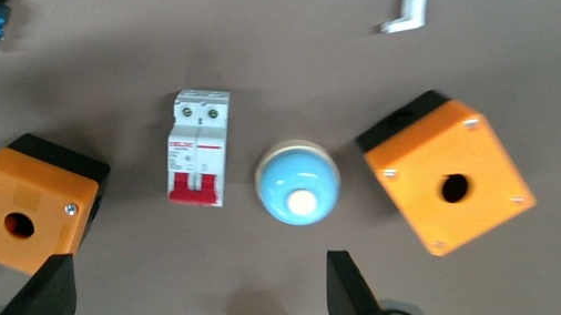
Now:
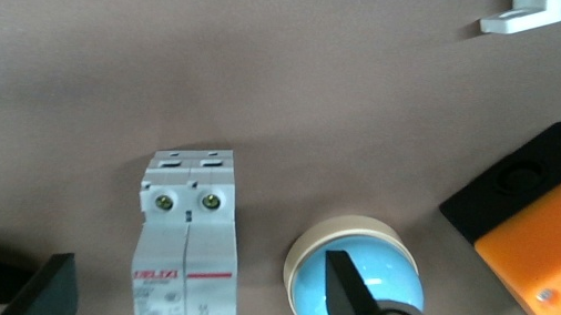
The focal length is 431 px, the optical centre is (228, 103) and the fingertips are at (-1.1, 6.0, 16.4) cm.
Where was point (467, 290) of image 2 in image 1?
[371, 194]
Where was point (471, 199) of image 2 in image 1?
[372, 132]
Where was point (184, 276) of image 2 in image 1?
[196, 146]
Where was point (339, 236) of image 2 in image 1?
[290, 149]
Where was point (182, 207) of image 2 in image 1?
[197, 116]
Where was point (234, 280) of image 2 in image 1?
[223, 154]
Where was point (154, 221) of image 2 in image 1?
[180, 122]
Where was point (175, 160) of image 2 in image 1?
[194, 93]
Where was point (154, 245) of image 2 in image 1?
[181, 131]
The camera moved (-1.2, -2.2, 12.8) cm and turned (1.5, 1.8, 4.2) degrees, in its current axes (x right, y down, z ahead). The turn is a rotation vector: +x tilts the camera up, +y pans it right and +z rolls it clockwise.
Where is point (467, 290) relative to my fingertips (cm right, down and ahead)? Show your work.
In image 1: (371, 194)
Lens distortion: small
With the camera's turn undone = (371, 194) rotated by (-1.5, -1.8, -4.2) degrees = (364, 195)
Shift in x = 364 - 467 = -103 px
Pixels from centre = 364 - 228 = 136 px
Depth = (focal length * move right - pixels from centre * move ahead) / shift = (431 * (-1.2) - 136 * 12.8) / (-103) = (-517.2 - 1740.8) / (-103) = -2258 / (-103) = 21.9 cm
Right of the camera ~ 12.3 cm
Down from the camera ~ 9.6 cm
From the fingertips = (right, down, depth) - fingertips = (12.3, 9.6, 21.9) - (-1.1, 6.0, 16.4) = (13.4, 3.6, 5.5) cm
Between the fingers? no
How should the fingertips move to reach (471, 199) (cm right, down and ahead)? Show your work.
In image 1: (372, 132)
Lens distortion: small
With the camera's turn undone = (372, 132) rotated by (-1.5, -1.8, -4.2) degrees = (359, 133)
Shift in x = 359 - 471 = -112 px
Pixels from centre = 359 - 228 = 131 px
Depth = (focal length * move right - pixels from centre * move ahead) / shift = (431 * (-1.2) - 131 * 12.8) / (-112) = (-517.2 - 1676.8) / (-112) = -2194 / (-112) = 19.6 cm
Right of the camera ~ 11.2 cm
Down from the camera ~ 4.4 cm
From the fingertips = (right, down, depth) - fingertips = (11.2, 4.4, 19.6) - (-1.1, 6.0, 16.4) = (12.3, -1.6, 3.2) cm
Between the fingers? no
